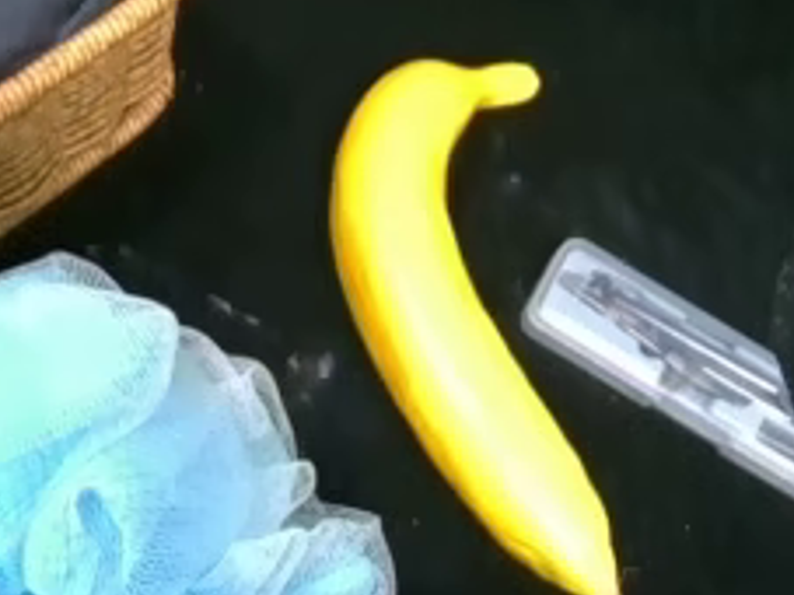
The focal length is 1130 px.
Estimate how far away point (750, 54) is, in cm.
43.2
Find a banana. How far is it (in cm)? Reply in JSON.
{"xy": [463, 390], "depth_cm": 32.5}
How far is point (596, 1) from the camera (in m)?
0.43
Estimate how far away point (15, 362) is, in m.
0.22
